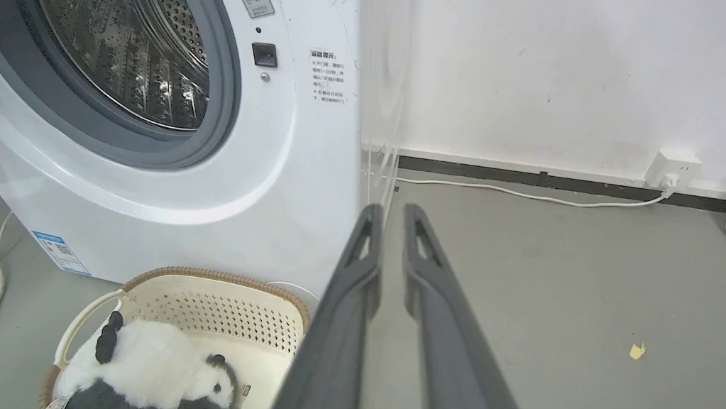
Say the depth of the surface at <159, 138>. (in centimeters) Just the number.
53.9
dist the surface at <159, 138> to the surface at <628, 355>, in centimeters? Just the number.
89.3
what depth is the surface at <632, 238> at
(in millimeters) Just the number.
834
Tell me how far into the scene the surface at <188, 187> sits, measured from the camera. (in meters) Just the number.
0.497
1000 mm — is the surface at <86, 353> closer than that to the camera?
yes
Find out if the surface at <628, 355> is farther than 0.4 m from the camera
yes
